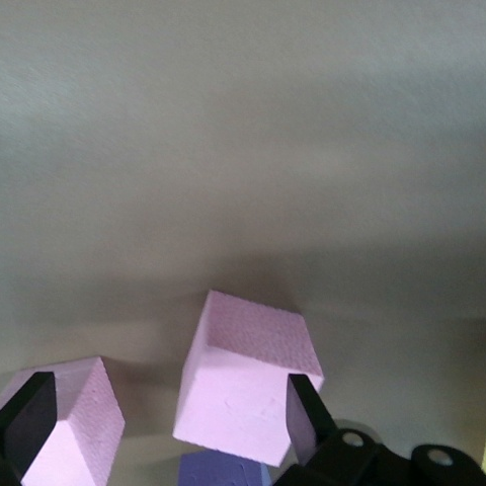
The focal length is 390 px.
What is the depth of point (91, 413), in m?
0.238
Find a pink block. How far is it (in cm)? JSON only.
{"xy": [249, 344], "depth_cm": 20.0}
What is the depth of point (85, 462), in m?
0.220
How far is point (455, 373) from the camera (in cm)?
25.2
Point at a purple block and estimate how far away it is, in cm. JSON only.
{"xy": [209, 468], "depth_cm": 27.3}
